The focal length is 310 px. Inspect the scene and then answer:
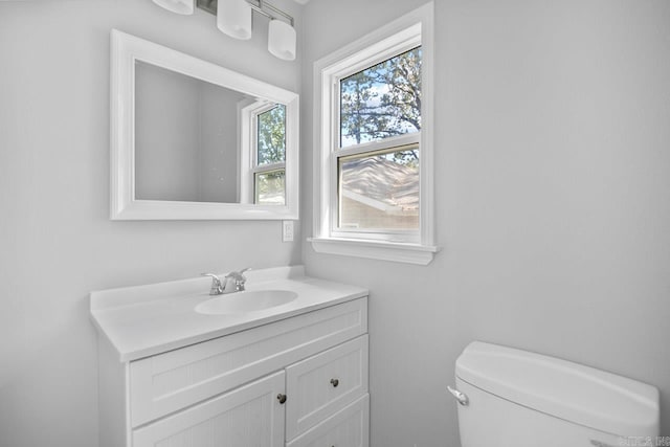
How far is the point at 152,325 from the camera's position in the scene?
1.00m

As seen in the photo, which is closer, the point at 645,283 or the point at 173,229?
the point at 645,283

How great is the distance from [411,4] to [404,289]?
1.23 meters

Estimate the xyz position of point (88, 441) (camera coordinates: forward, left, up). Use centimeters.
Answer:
(112, 89, -78)

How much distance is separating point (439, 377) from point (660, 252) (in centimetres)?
82

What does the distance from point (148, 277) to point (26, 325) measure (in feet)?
1.22

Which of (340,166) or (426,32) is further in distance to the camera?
(340,166)

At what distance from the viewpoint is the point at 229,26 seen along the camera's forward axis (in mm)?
1298

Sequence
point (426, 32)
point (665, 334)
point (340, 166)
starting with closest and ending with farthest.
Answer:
point (665, 334) → point (426, 32) → point (340, 166)

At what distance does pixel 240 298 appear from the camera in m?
1.42

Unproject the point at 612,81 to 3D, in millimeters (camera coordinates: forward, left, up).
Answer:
(868, -775, 397)

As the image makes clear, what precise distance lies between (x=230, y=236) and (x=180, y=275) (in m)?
0.29

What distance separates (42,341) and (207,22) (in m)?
1.46

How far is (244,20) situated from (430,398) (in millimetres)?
1751

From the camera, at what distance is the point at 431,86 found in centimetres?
126

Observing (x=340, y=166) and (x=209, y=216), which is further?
(x=340, y=166)

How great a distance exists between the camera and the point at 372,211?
158 centimetres

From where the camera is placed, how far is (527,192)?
1.03 metres

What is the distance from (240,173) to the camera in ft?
5.12

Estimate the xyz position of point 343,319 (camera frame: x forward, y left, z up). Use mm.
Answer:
(1376, -39, -426)

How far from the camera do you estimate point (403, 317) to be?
137 cm

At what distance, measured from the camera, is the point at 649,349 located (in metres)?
0.83

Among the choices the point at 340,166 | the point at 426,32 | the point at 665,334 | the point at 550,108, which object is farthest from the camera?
the point at 340,166
